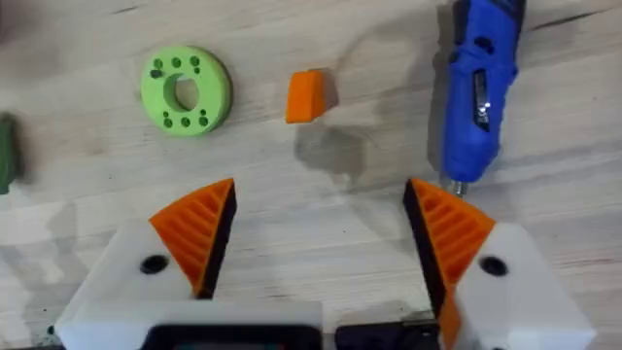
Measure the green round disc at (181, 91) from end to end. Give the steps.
Actual size ~ 9.1 cm
Endpoints: (141, 91), (230, 91)
Size in the image = 230 - 141 = 89 px
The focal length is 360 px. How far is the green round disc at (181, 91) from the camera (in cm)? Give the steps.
Distance = focal length * actual size / size in the image = 360 * 9.1 / 89 = 36.8 cm
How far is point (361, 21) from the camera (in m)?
0.33
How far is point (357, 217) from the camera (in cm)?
37.4
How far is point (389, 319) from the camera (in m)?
0.40
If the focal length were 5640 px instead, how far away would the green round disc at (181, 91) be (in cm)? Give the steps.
Distance = focal length * actual size / size in the image = 5640 * 9.1 / 89 = 576.7 cm
